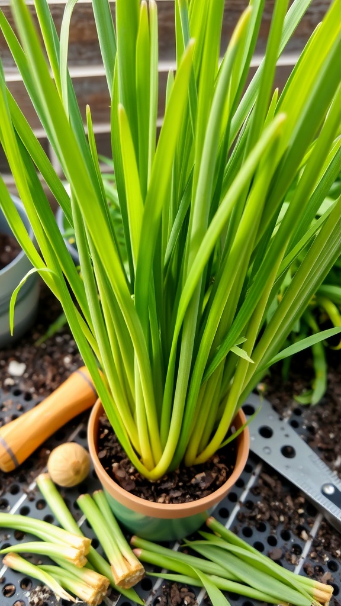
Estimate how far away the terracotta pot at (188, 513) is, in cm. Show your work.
Edge pixels: (89, 453), (249, 453)
Actual size ≈ 14.8 cm
Size in the image = 249 - 89 = 160 px
Focal length ≈ 450 px
Distance from the camera = focal length · actual size / size in the image = 450 · 14.8 / 160 = 41.6 cm
